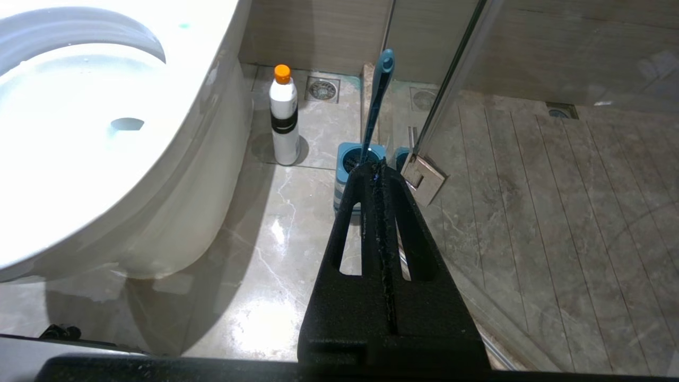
Estimate how far from the lens the spot at x=118, y=339 is. Give it in inches. Just the number.

26.5

Between the spot at x=29, y=249 and the spot at x=639, y=356, which is at greater depth?

spot at x=639, y=356

Measured from the camera, is the spot at x=463, y=133 farther than the spot at x=253, y=101? True or false?

False

Tell me the distance from the camera to the spot at x=169, y=141. Give it in inches. Just the number.

16.8

What is the distance between the camera and the spot at x=152, y=309? Give it in inches. Just the number.

28.0

